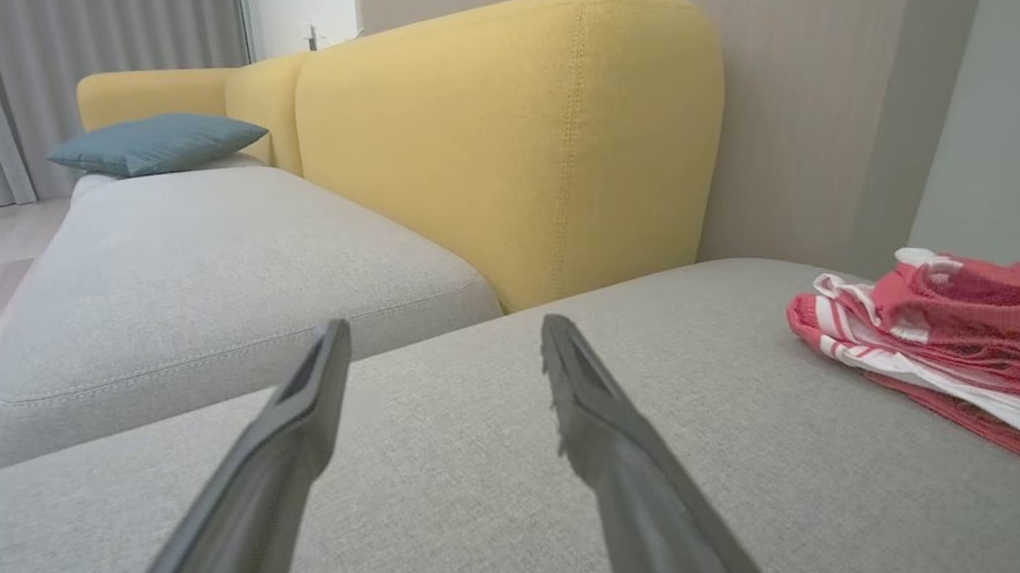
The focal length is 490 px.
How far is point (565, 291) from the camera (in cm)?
62.5
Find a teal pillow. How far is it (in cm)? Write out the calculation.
Position in the image: (166, 143)
Opposite edges: (49, 160), (264, 129)
Apparent size = √((264 - 49)² + (160 - 129)²) = 217 px
Real size ≈ 65.2 cm
Distance = focal length · real size / apparent size = 490 · 65.2 / 217 = 147.2 cm
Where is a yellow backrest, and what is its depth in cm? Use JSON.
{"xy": [510, 121], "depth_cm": 60.1}
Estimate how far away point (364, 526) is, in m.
0.214
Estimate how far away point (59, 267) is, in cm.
64.6
